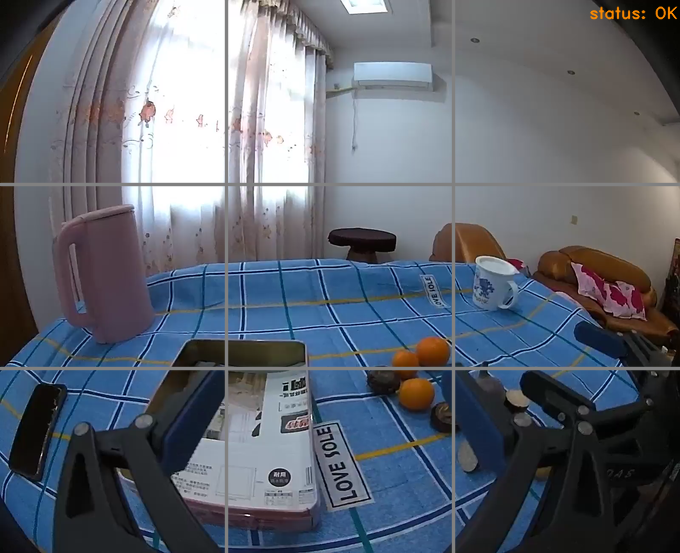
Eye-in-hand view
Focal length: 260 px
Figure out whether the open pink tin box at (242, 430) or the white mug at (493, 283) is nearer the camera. open pink tin box
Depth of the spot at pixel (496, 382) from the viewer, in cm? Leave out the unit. 22.3
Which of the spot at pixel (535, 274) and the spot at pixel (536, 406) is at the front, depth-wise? spot at pixel (536, 406)
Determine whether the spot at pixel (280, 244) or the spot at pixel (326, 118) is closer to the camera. spot at pixel (280, 244)
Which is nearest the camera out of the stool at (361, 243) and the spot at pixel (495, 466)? spot at pixel (495, 466)
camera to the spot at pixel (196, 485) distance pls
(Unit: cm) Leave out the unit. 14.8
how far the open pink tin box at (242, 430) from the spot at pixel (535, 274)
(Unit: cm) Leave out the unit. 297.4
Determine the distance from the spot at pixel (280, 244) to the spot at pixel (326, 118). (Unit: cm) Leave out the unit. 155.4
